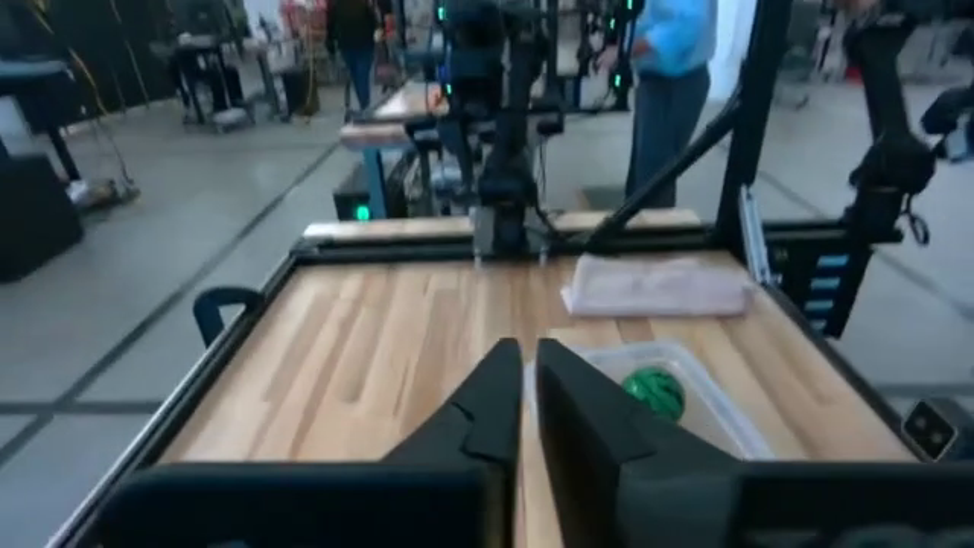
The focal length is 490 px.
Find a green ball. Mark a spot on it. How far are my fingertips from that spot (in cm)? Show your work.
Where the fingertips would meet: pixel (536, 364), depth ≈ 11.0 cm
Green ball: pixel (650, 385), depth ≈ 46.7 cm
Ahead = object depth − fingertip depth = 46.7 − 11.0 = 35.7 cm
Right of the fingertips ≈ 14.1 cm
Down from the fingertips ≈ 8.3 cm
Total distance = √(ahead² + right² + down²) = √(35.7² + 14.1² + 8.3²) = 39.3 cm
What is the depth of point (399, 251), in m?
0.847
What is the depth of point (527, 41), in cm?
55.3
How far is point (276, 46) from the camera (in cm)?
453.1
